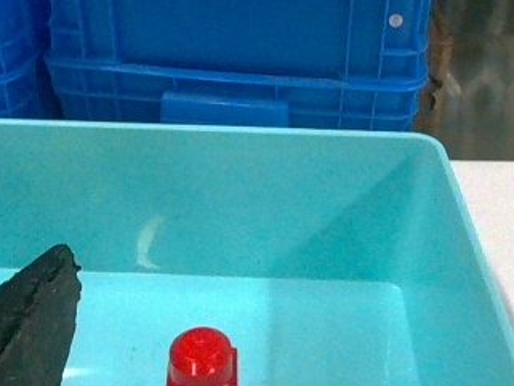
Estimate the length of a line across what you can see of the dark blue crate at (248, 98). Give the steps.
Real size ~ 30.3 cm
Endpoints: (53, 87), (416, 108)
Apparent size = sqrt((416 - 53)**2 + (108 - 87)**2) = 364 px
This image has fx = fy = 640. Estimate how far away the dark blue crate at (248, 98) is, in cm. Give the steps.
Distance from the camera = focal length * real size / apparent size = 640 * 30.3 / 364 = 53.3 cm
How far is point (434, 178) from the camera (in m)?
0.34
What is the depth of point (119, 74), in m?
0.53
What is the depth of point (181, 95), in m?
0.53
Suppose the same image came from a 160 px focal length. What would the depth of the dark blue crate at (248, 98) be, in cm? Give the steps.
Distance from the camera = focal length * real size / apparent size = 160 * 30.3 / 364 = 13.3 cm
